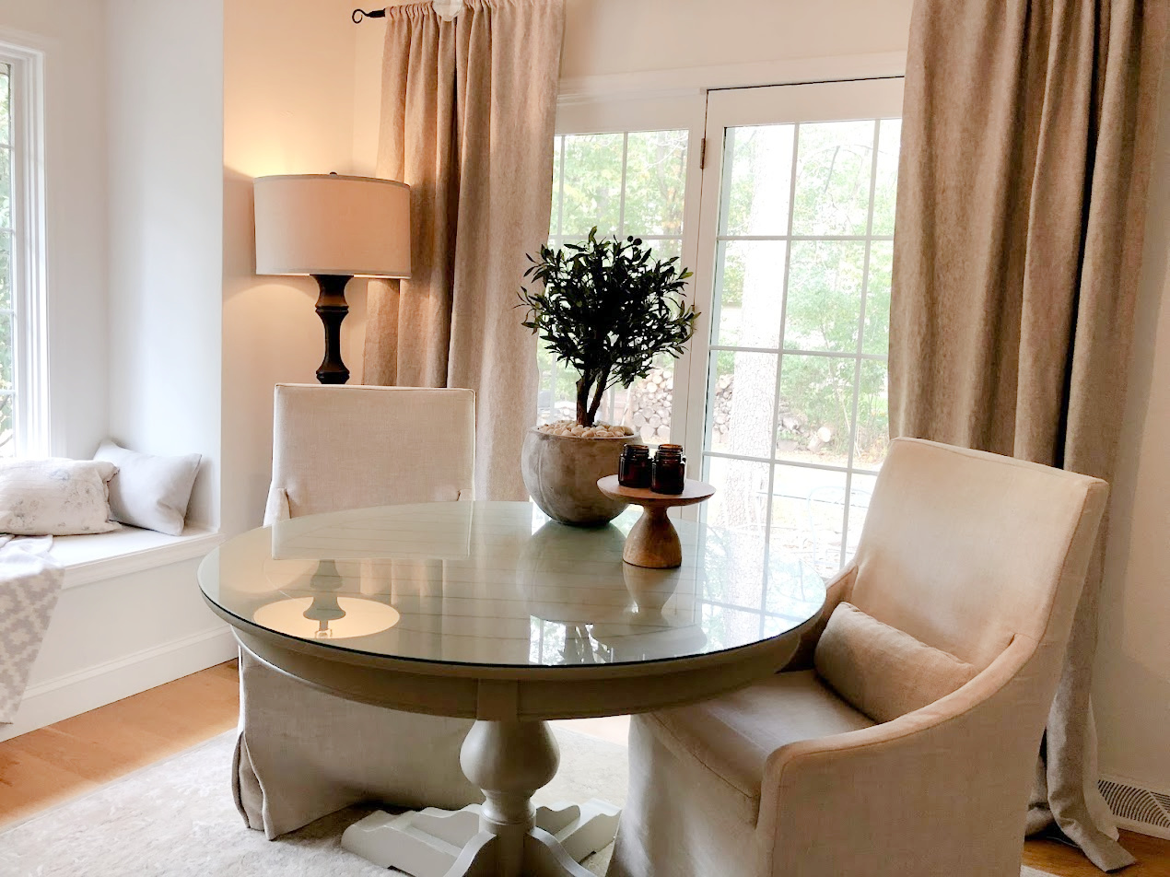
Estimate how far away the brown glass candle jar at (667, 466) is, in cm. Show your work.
Endpoints: (670, 443), (666, 494)
True size ≈ 8.7 cm
Apparent size = sqrt((670 - 666)^2 + (494 - 443)^2) = 51 px
Focal length ≈ 990 px
Depth = focal length * true size / apparent size = 990 * 8.7 / 51 = 168.9 cm
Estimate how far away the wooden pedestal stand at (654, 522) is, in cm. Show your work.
Endpoints: (599, 490), (715, 490)
True size ≈ 20.9 cm
Apparent size = 715 - 599 = 116 px
Depth = focal length * true size / apparent size = 990 * 20.9 / 116 = 178.4 cm
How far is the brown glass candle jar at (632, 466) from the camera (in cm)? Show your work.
Endpoints: (634, 443), (634, 488)
True size ≈ 7.7 cm
Apparent size = 488 - 443 = 45 px
Depth = focal length * true size / apparent size = 990 * 7.7 / 45 = 169.4 cm
